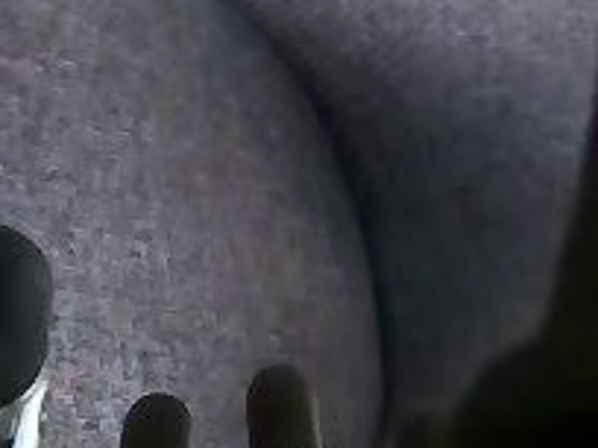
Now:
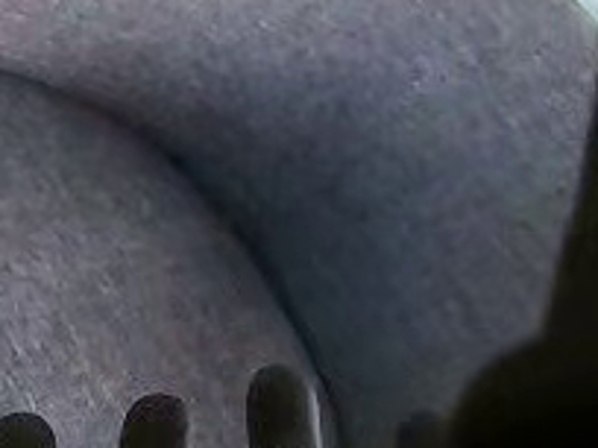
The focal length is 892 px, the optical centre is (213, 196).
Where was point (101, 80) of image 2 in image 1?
[273, 0]
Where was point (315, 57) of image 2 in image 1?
[491, 46]
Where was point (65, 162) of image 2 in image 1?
[210, 55]
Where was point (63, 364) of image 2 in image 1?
[131, 213]
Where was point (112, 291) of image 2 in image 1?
[207, 180]
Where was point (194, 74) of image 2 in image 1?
[365, 25]
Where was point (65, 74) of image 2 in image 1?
out of view
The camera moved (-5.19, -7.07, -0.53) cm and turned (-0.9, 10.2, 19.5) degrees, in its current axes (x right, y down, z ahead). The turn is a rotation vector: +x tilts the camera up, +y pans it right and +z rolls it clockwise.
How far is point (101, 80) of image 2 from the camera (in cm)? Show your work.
Match in image 1: (273, 0)
Lens distortion: small
Corrected for the turn = (273, 0) rotated by (0.9, -10.2, -19.5) degrees = (44, 1)
Shift in y = 1 − 80 = -79 px
Pixels from centre = 1 − 196 = -195 px
Depth = (focal length × move down − pixels from centre × move ahead) / shift = (892 × (-7.07) − (-195) × (-0.53)) / (-79) = (-6306.44 − 103.35) / (-79) = -6409.79 / (-79) = 81.1 cm
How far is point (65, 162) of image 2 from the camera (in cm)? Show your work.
Match in image 1: (210, 55)
Lens distortion: small
Corrected for the turn = (210, 55) rotated by (0.9, -10.2, -19.5) degrees = (1, 74)
Shift in y = 74 − 162 = -88 px
Pixels from centre = 74 − 196 = -122 px
Depth = (focal length × move down − pixels from centre × move ahead) / shift = (892 × (-7.07) − (-122) × (-0.53)) / (-88) = (-6306.44 − 64.66) / (-88) = -6371.1 / (-88) = 72.4 cm
